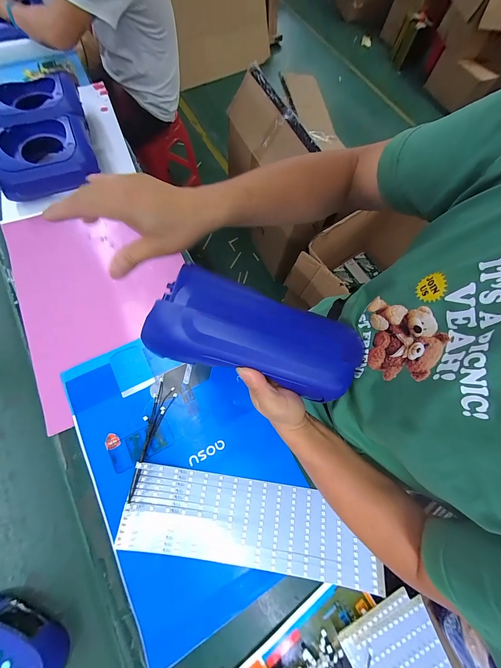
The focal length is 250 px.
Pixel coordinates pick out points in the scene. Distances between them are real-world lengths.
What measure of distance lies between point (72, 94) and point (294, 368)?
0.876 metres

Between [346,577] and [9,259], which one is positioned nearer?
[346,577]

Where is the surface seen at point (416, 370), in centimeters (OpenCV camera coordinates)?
(14.8, 3.3, 22.4)

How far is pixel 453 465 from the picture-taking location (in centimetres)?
18.1

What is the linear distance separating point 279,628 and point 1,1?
5.268ft

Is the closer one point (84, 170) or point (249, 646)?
point (249, 646)

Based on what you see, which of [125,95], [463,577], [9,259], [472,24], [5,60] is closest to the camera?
[463,577]

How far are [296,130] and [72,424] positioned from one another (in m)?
1.146

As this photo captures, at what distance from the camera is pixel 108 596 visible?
403 mm

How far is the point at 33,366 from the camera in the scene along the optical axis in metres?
0.508

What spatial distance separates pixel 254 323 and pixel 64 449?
0.467 metres

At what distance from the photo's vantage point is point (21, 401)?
0.488 metres

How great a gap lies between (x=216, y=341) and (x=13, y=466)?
51.0 cm

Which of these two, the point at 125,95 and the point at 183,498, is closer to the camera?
the point at 183,498

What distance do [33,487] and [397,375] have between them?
0.611 meters

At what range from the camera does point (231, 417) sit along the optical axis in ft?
1.682

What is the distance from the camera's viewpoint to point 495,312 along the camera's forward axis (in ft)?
0.578

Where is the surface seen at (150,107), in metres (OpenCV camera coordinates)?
(-0.394, -0.891, 0.991)

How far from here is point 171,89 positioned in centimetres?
96.8

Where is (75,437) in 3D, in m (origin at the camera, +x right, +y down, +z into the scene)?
(-0.328, 0.194, 0.472)

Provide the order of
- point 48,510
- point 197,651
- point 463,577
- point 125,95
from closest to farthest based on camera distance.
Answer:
point 463,577 < point 197,651 < point 48,510 < point 125,95

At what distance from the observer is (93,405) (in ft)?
1.611

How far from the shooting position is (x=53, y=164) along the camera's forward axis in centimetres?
56.2
